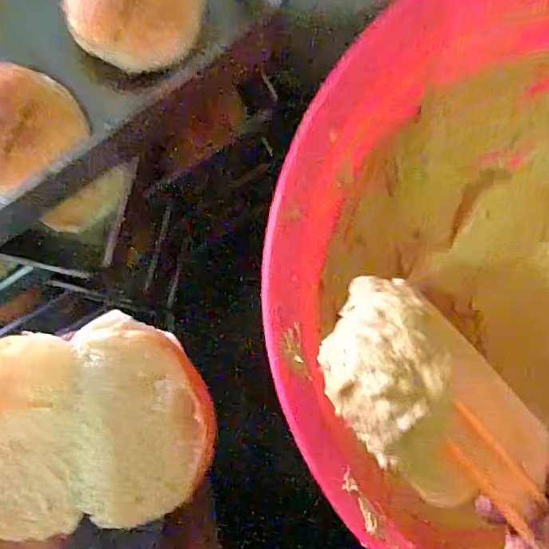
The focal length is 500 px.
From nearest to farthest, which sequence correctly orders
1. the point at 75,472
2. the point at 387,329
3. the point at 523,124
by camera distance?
the point at 387,329 → the point at 75,472 → the point at 523,124

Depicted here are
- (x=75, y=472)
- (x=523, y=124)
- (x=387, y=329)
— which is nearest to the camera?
(x=387, y=329)

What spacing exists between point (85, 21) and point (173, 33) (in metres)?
0.06

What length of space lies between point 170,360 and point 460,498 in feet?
0.45

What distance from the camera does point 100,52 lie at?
38.8cm

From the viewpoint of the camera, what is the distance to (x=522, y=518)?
0.569ft

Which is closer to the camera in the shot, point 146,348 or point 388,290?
point 388,290

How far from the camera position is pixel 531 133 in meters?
0.41

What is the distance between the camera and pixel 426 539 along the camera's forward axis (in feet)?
0.77

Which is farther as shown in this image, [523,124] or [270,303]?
[523,124]

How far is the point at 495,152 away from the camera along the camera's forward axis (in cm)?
40.8

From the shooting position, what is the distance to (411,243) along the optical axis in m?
0.38

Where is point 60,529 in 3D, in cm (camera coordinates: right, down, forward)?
(-9.9, 11.9, 20.7)

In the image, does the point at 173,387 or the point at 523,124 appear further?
the point at 523,124

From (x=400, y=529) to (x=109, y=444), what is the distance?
0.481ft

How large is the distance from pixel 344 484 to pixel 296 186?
15.2 cm

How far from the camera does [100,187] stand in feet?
1.46

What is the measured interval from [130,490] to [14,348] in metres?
0.09

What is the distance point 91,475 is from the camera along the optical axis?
225 millimetres

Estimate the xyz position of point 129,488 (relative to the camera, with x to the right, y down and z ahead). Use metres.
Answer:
(-0.073, 0.108, 0.231)

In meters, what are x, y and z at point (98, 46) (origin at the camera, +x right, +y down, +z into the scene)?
(-0.133, -0.165, 0.386)

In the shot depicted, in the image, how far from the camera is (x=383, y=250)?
0.37 m

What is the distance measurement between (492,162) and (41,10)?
1.348 feet
